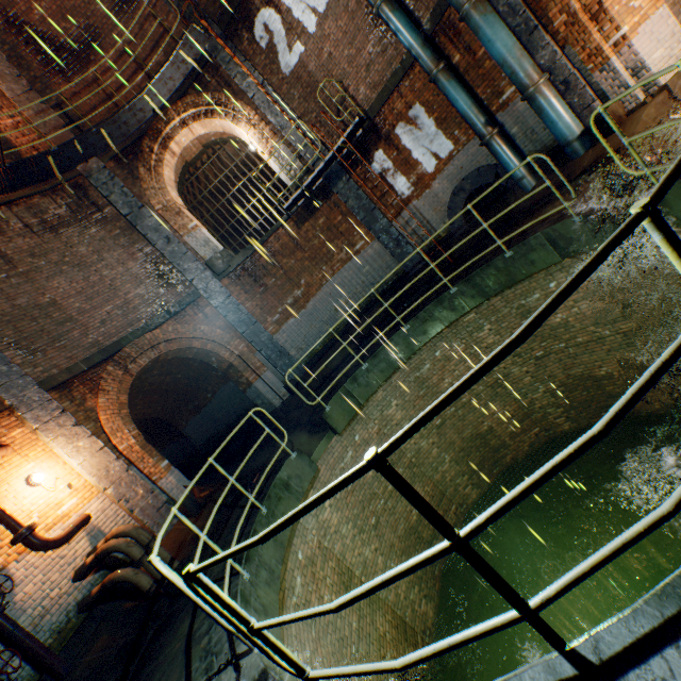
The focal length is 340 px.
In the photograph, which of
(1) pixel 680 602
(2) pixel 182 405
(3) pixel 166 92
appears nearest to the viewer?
(1) pixel 680 602

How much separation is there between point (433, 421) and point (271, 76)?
11.3m

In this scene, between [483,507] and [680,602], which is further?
[483,507]

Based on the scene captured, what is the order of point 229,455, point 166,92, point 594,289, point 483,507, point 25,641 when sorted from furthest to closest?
1. point 229,455
2. point 166,92
3. point 483,507
4. point 594,289
5. point 25,641

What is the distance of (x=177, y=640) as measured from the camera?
4.29 metres

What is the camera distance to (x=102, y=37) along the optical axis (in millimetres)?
10359

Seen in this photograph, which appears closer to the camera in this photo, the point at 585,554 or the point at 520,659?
the point at 520,659

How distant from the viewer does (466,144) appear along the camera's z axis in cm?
923

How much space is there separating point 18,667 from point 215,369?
30.3 feet

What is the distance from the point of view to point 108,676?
4.66 metres

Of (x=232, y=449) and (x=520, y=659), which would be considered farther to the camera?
(x=232, y=449)

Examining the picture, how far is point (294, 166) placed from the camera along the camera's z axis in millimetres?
11023

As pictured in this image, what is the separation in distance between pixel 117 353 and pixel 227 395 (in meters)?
5.25

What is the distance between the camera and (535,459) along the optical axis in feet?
30.8

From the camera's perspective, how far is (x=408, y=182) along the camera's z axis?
10438mm

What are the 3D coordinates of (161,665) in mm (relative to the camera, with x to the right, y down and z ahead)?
(-2143, 3886, 4070)

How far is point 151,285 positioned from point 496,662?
13.6 metres

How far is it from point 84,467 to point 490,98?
41.4 feet

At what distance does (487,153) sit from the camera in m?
9.12

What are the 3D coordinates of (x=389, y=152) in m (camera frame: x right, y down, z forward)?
(1.49, -5.64, 10.23)

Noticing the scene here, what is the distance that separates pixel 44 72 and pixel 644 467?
20.0 m

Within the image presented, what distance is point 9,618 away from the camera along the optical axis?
16.1 ft

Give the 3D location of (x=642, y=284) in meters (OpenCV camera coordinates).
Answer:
(5.26, -0.97, 5.94)
